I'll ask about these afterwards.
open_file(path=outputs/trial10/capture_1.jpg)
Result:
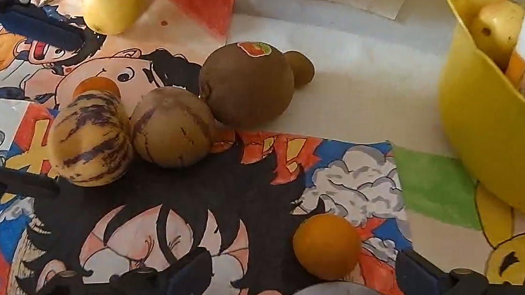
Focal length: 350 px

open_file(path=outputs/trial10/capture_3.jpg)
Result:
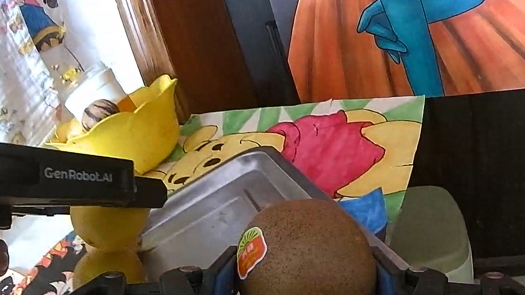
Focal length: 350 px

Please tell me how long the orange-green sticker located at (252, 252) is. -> It's 1.9 centimetres long.
